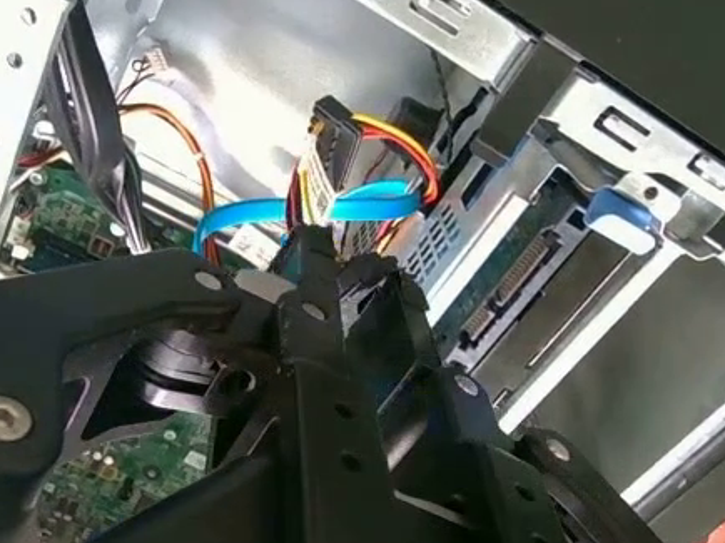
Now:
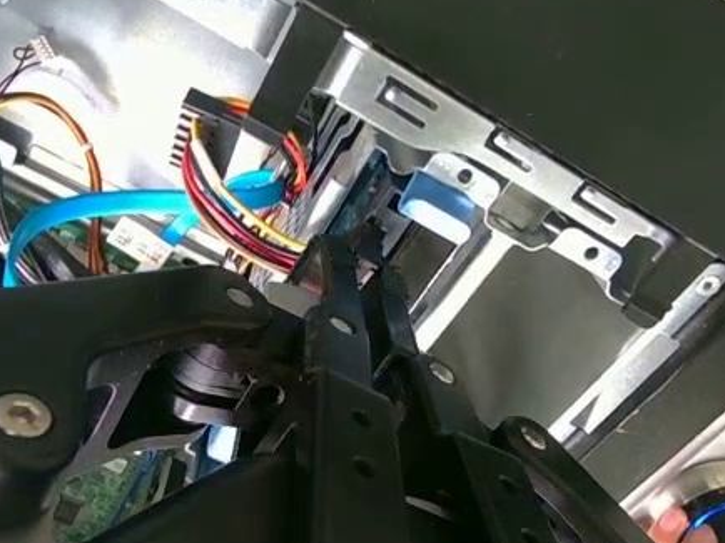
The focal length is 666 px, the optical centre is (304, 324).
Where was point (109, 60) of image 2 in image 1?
[215, 72]
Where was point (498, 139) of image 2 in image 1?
[700, 161]
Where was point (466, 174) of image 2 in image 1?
[653, 191]
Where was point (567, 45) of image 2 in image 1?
out of view
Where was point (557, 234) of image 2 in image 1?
[719, 245]
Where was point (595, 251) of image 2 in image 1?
out of view
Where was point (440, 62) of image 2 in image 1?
[667, 94]
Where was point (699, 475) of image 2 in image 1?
out of view
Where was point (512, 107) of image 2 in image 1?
out of view
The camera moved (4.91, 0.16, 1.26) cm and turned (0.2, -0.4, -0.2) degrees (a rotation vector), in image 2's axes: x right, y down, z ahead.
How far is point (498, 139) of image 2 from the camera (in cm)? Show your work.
Match in image 1: (700, 161)
Lens distortion: small
With the camera's turn undone = (700, 161) rotated by (-0.2, 0.4, 0.2) degrees = (707, 164)
Shift in x = 707 - 498 = 209 px
Pixels from centre = 707 - 304 = 403 px
Depth = (focal length * move right - pixels from centre * move ahead) / shift = (666 * 4.91 - 403 * 1.26) / 209 = (3270.06 - 507.78) / 209 = 2762.28 / 209 = 13.2 cm
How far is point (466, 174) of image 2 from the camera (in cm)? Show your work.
Match in image 1: (653, 191)
Lens distortion: small
With the camera's turn undone = (653, 191) rotated by (-0.2, 0.4, 0.2) degrees = (659, 194)
Shift in x = 659 - 466 = 193 px
Pixels from centre = 659 - 304 = 355 px
Depth = (focal length * move right - pixels from centre * move ahead) / shift = (666 * 4.91 - 355 * 1.26) / 193 = (3270.06 - 447.3) / 193 = 2822.76 / 193 = 14.6 cm
